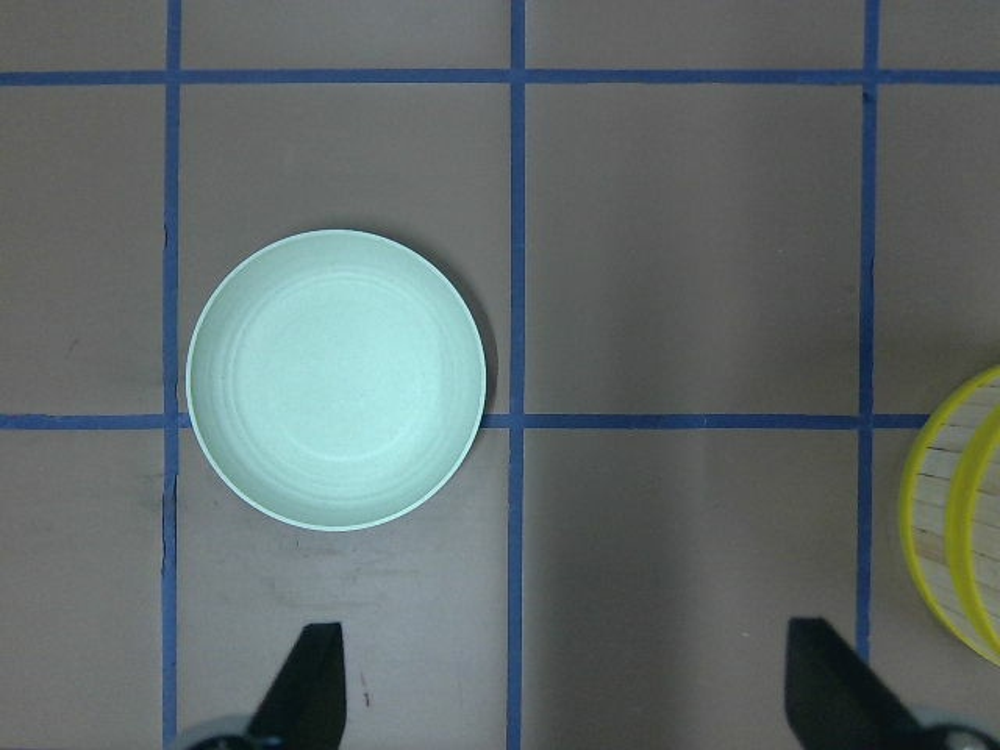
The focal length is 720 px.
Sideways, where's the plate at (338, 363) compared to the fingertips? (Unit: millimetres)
129 mm left, more or less.
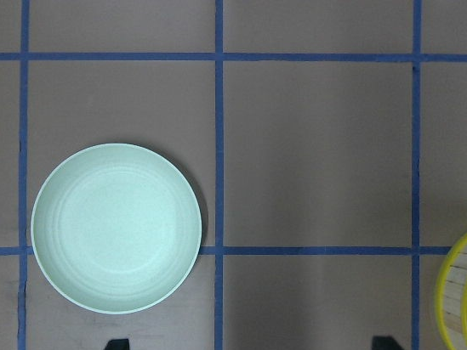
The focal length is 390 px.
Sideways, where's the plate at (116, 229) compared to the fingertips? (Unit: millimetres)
138 mm left, more or less.
